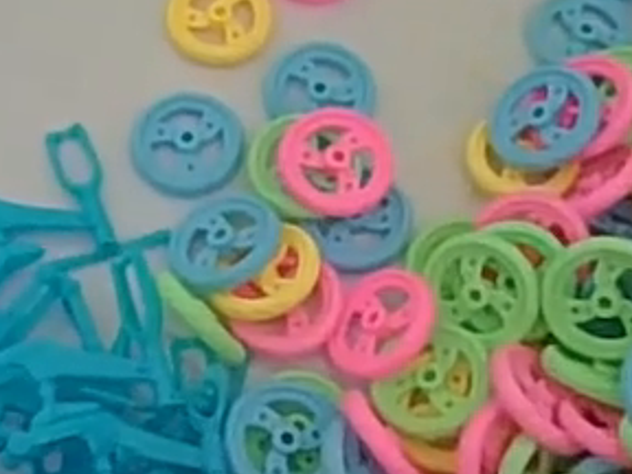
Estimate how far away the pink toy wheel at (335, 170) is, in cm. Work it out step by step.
Opposite edges: (275, 163), (394, 163)
Actual size ≈ 3.2 cm
Size in the image = 394 − 275 = 119 px
Focal length ≈ 1240 px
Distance from the camera = focal length × actual size / size in the image = 1240 × 3.2 / 119 = 33.3 cm
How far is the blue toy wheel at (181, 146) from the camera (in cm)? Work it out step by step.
Opposite edges: (129, 145), (245, 145)
Actual size ≈ 3.1 cm
Size in the image = 245 − 129 = 116 px
Distance from the camera = focal length × actual size / size in the image = 1240 × 3.1 / 116 = 33.1 cm
